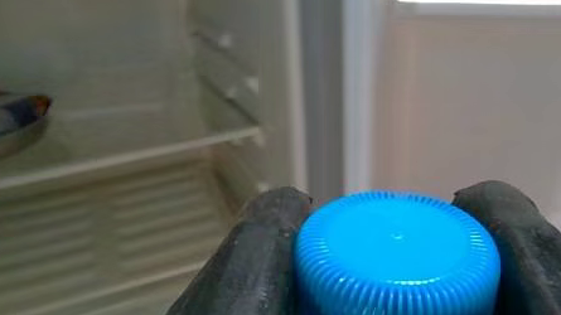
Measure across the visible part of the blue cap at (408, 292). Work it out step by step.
Physical span ~ 2.8 cm
Edge pixels: (298, 292), (496, 292)
Span in pixels = 496 - 298 = 198 px
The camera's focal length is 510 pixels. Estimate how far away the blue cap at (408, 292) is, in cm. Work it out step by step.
Depth = focal length * physical span / span in pixels = 510 * 2.8 / 198 = 7.2 cm
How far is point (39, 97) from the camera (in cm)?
58.4
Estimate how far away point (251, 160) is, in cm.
63.4
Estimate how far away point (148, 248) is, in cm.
64.4
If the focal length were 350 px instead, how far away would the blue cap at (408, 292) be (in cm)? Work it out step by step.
Depth = focal length * physical span / span in pixels = 350 * 2.8 / 198 = 4.9 cm
